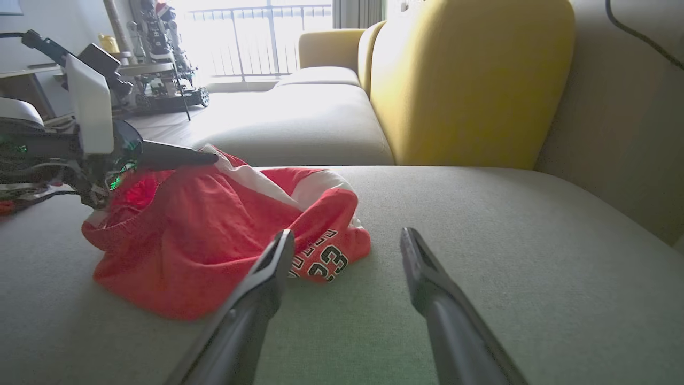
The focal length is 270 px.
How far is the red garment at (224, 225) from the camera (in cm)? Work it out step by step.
Physical span ≈ 24.0 cm
Opposite edges: (102, 259), (352, 191)
Apparent span = √((352 − 102)² + (259 − 191)²) = 259 px
Depth = focal length × physical span ÷ apparent span = 270 × 24.0 ÷ 259 = 25.0 cm
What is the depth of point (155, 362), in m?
0.18
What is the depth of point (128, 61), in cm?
233.6
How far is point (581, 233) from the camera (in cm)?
29.5
